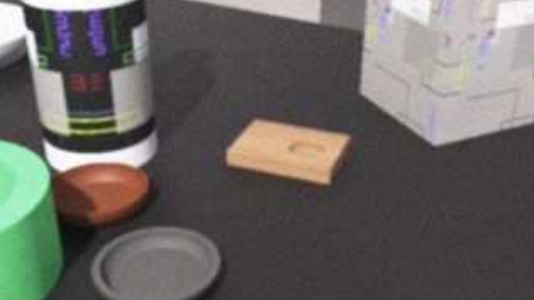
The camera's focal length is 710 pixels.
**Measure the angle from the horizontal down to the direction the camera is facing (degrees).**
28

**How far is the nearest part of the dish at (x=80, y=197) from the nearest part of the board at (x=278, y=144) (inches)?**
2

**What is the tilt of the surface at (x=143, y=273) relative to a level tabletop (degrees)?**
0

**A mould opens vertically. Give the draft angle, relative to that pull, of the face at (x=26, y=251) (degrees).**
0

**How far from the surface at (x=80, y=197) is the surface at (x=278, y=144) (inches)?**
5

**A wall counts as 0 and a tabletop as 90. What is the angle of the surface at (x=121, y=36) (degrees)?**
0

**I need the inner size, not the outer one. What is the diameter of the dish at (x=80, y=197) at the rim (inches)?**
2

